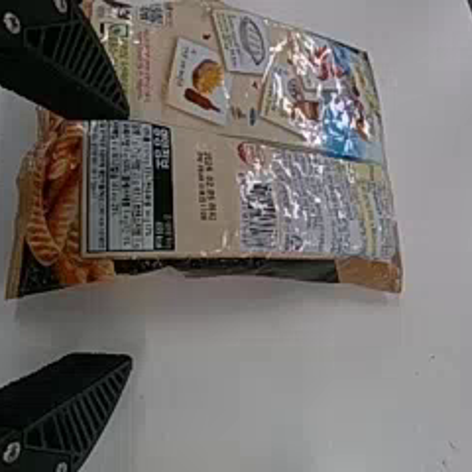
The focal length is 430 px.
1. Give me a length estimate for the barcode at pixel (256, 191). A rough figure will do.
It comes to about 0.03m.
2. Estimate depth: the barcode at pixel (256, 191). A rough figure will do.
Roughly 0.21m.
